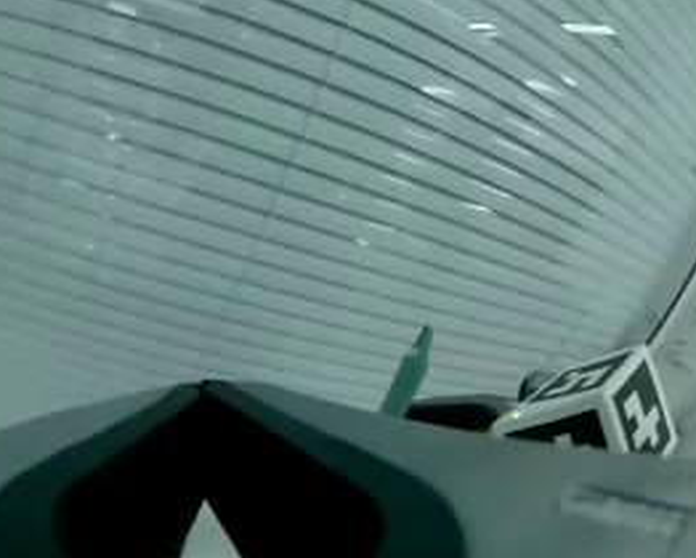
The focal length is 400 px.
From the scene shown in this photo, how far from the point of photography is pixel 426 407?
0.346m

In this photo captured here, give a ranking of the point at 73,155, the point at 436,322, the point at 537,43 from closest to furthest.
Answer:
the point at 73,155 → the point at 537,43 → the point at 436,322

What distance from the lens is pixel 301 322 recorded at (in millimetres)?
401

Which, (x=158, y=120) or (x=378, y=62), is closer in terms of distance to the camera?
(x=158, y=120)

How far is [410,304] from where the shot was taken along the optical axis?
430mm

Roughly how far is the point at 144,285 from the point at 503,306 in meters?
0.380

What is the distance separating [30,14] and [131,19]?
0.259ft

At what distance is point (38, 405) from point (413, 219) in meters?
0.447

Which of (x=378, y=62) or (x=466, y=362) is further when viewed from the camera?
(x=466, y=362)

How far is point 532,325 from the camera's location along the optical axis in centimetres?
51.1

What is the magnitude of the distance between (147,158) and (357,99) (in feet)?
0.567

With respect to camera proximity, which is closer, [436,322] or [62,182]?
[62,182]

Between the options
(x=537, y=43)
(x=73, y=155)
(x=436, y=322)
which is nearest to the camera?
(x=73, y=155)

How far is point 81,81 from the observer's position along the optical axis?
0.220 m

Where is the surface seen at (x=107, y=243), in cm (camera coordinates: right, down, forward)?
(-19.8, -2.4, 29.4)

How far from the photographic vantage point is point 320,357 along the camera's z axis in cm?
43.4

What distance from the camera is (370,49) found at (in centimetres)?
28.4

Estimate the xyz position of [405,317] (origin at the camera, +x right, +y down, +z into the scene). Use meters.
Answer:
(0.059, 0.040, 0.438)

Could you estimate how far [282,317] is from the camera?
1.284 ft

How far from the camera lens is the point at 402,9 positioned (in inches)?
10.86

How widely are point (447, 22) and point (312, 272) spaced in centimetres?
24.1

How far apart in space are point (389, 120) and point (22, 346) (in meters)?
0.413

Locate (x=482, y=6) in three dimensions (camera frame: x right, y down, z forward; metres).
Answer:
(0.125, -0.212, 0.296)
